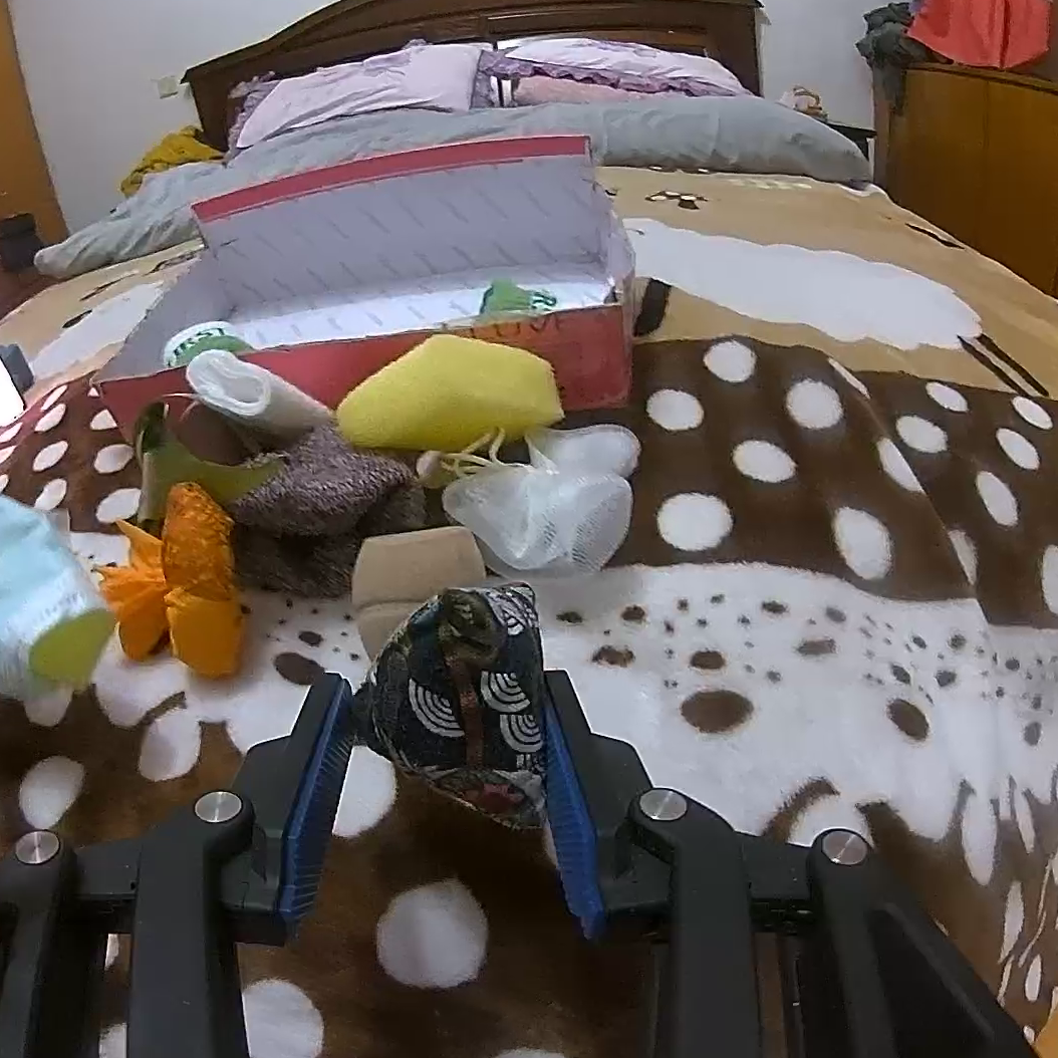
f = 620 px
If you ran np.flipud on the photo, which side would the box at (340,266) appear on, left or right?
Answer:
Left.
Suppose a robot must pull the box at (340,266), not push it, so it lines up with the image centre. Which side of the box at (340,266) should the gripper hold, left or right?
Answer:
Right.
